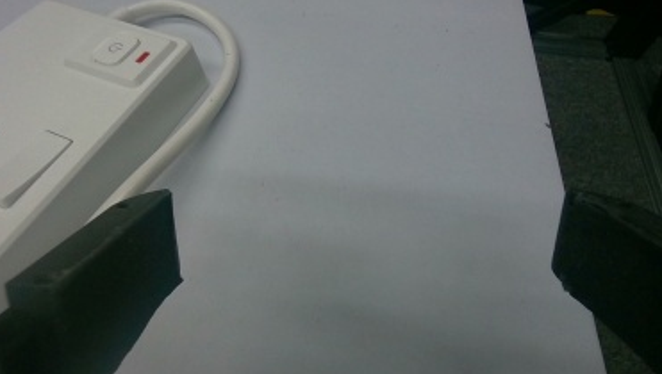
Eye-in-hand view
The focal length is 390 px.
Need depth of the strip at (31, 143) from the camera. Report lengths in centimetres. About 13.6 centimeters
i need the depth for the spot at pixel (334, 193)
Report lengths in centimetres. About 15.3 centimeters
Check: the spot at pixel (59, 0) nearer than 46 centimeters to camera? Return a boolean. True
